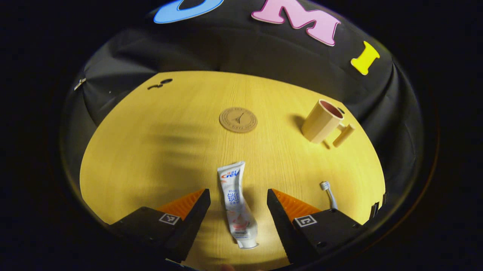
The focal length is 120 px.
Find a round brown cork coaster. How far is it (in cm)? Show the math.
Position in the image: (239, 121)
Edges: (219, 120), (257, 120)
Size in pixels = 257 - 219 = 38 px
True size: about 9.3 cm
Distance from the camera = focal length * true size / size in pixels = 120 * 9.3 / 38 = 29.4 cm
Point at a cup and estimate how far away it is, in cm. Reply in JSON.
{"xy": [324, 119], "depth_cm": 22.6}
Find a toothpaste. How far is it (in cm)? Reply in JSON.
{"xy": [242, 222], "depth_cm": 13.8}
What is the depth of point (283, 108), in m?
0.36
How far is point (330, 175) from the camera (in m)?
0.23
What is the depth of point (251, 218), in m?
0.14
